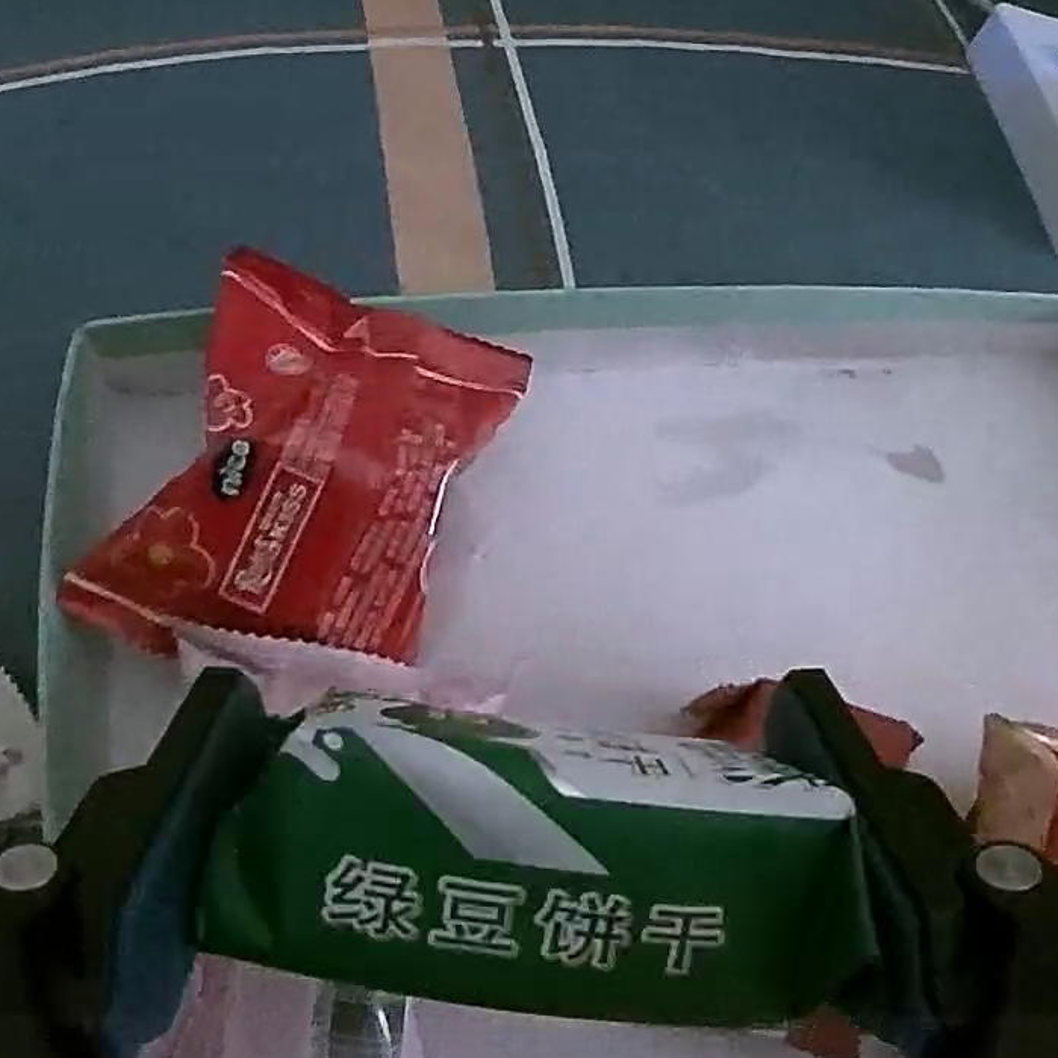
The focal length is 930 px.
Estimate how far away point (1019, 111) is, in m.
0.301
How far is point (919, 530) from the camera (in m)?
0.227
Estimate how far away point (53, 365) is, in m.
0.218
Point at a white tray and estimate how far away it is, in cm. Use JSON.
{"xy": [815, 497], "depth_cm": 22.7}
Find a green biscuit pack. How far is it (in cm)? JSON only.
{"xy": [535, 883], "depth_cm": 8.3}
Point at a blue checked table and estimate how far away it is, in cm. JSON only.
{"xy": [149, 133], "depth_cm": 25.4}
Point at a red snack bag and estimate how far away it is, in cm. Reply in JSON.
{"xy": [308, 504], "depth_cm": 16.9}
